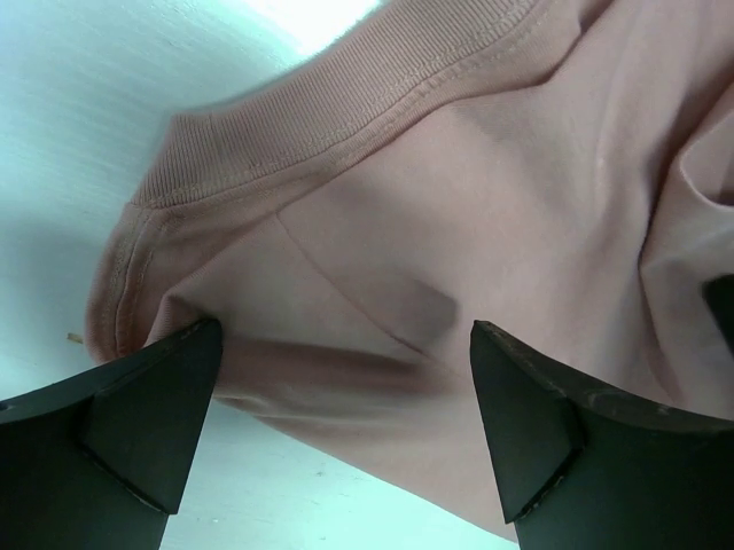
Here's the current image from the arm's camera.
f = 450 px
Query: What's the range from the camera to the point at <288, 40>?
Result: 4.6 in
Query: Tell me by how much the point at <305, 364> is farther from the camera than the point at <262, 123>.
Result: 1.5 in
Query: What's the camera's distance to the point at <578, 104>?
Result: 5.4 in
Query: What distance is the point at <216, 350> from the camera at?
Result: 5.7 in
